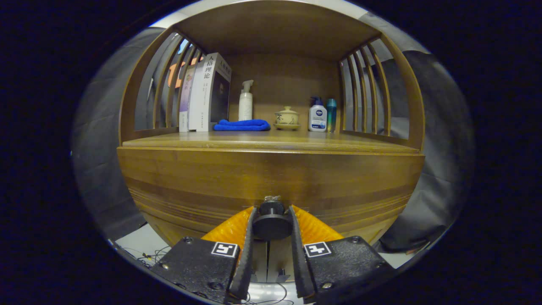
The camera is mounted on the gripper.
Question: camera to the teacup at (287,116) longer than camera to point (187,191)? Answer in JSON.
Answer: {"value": true}

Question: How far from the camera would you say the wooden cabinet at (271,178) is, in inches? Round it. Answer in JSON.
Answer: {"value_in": 6}

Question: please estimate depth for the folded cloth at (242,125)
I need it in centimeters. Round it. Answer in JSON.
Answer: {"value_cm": 44}

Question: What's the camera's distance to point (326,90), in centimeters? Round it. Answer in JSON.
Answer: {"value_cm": 55}

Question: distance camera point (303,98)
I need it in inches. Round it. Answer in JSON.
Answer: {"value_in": 22}

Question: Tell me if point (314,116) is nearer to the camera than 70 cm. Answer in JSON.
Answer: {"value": true}

